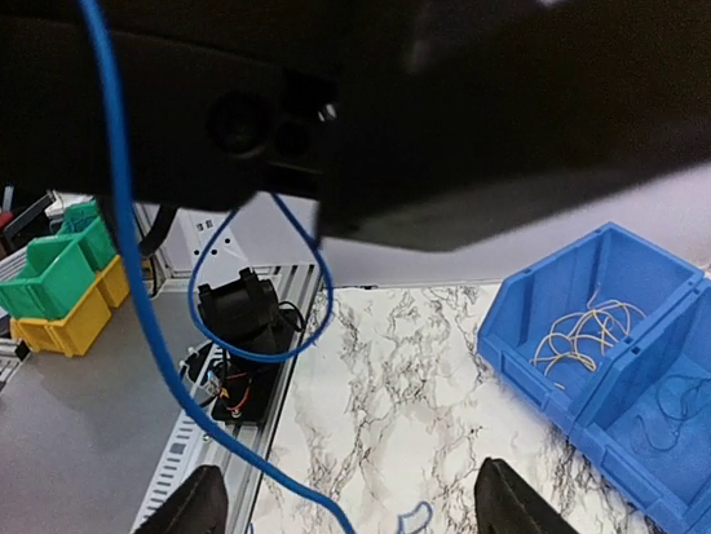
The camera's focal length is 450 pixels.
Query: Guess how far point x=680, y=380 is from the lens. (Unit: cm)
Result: about 42.4 cm
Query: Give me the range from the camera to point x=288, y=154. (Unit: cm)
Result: about 6.0 cm
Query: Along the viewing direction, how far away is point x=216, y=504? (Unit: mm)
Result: about 89 mm
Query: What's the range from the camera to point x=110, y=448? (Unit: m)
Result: about 0.465 m
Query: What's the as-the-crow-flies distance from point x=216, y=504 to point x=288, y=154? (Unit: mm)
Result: about 80 mm
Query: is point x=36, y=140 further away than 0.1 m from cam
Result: nope
